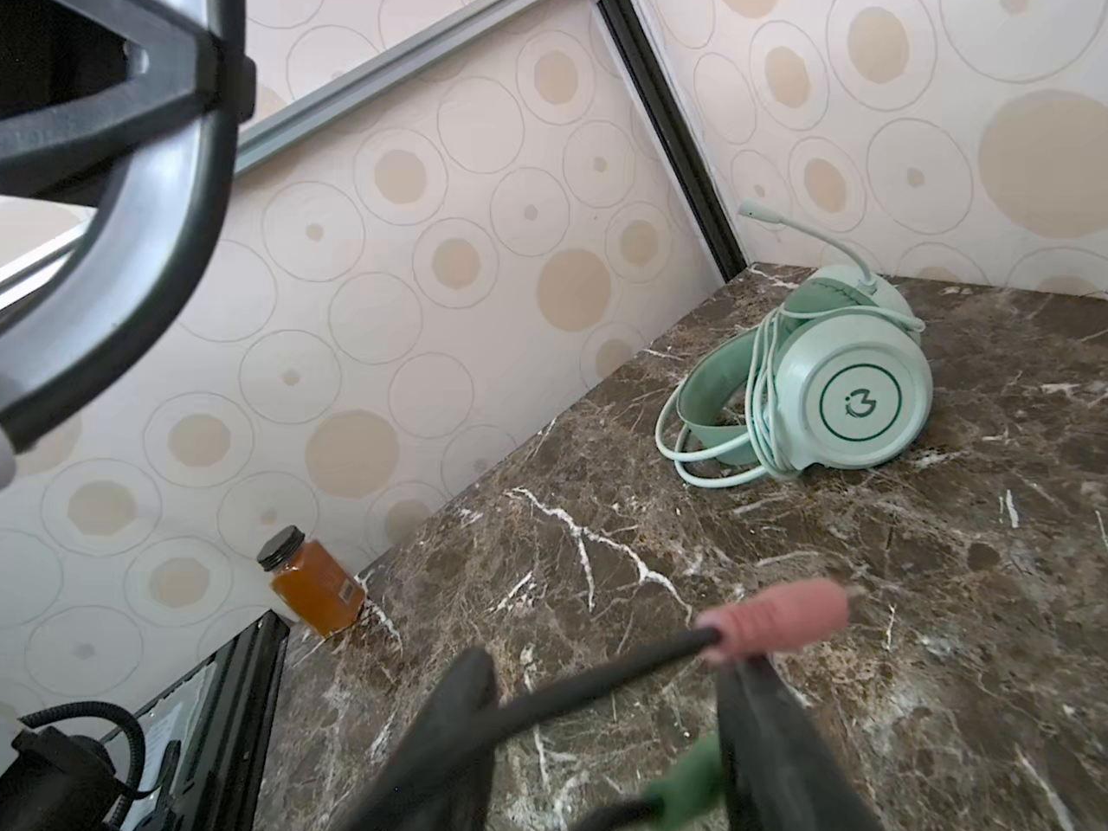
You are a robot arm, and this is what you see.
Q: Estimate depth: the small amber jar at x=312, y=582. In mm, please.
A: 563 mm
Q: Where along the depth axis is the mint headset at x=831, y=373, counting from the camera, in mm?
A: 375 mm
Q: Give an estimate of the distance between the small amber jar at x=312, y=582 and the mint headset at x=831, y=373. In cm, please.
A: 51.1 cm
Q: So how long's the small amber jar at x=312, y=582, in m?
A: 0.113 m
